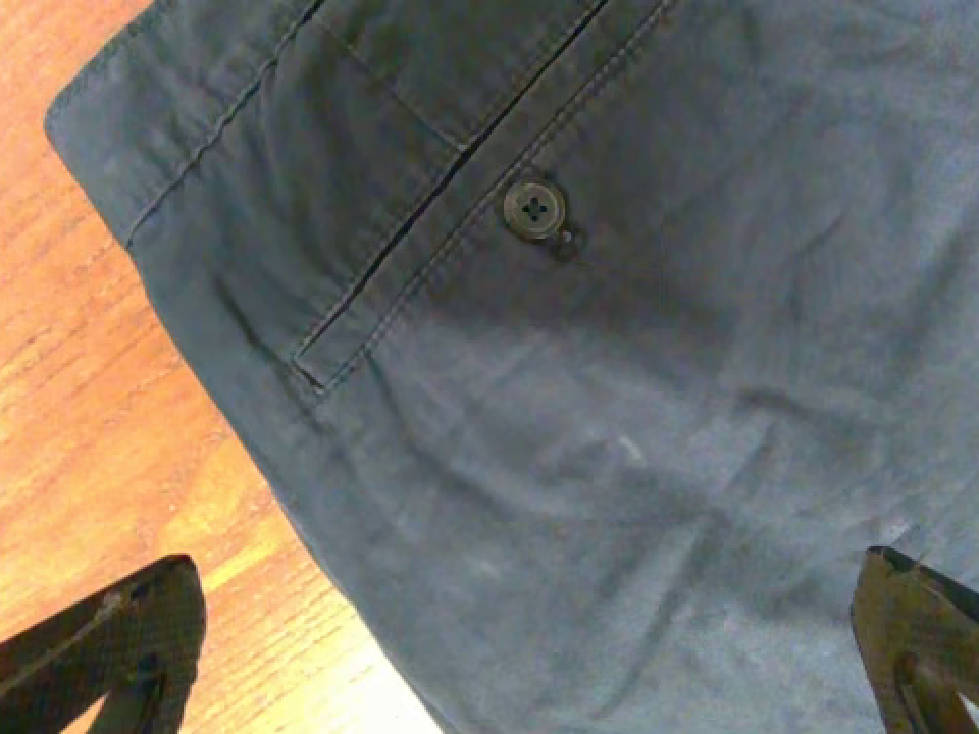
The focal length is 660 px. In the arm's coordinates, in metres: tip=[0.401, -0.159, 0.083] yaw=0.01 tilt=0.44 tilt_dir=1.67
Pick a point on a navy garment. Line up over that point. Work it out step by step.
Navy garment: pixel (594, 439)
Going straight down, the gripper lands at: (535, 505)
Error right in the picture ≈ 0.015 m
Error up in the picture ≈ 0.018 m
Picture right, in the arm's axes = (cos(yaw), sin(yaw)) = (cos(0.01), sin(0.01)) = (1.000, 0.010)
Picture up, in the arm's axes = (-sin(yaw), cos(yaw)) = (-0.010, 1.000)
Move = error right · picture right + error up · picture up = 0.015 · (1.000, 0.010) + 0.018 · (-0.010, 1.000) = (0.015, 0.018) m
Goal = tip + move = (0.401, -0.159) + (0.015, 0.018) = (0.416, -0.141) m
Length of the move = √(0.015² + 0.018²) = 0.023 m
Lined up already (within 0.02 m)? 0.023 ≥ 0.02, so no
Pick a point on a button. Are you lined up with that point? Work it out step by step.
Button: pixel (535, 213)
Going straight down, the gripper lands at: (535, 505)
Error right in the picture ≈ 0.000 m
Error up in the picture ≈ 0.074 m
Picture right, in the arm's axes = (cos(yaw), sin(yaw)) = (cos(0.01), sin(0.01)) = (1.000, 0.010)
Picture up, in the arm's axes = (-sin(yaw), cos(yaw)) = (-0.010, 1.000)
Move = error right · picture right + error up · picture up = 0.000 · (1.000, 0.010) + 0.074 · (-0.010, 1.000) = (-0.001, 0.074) m
Goal = tip + move = (0.401, -0.159) + (-0.001, 0.074) = (0.400, -0.085) m
Length of the move = √((-0.001)² + 0.074²) = 0.074 m
Lined up (within 0.02 m)? 0.074 ≥ 0.02, so no
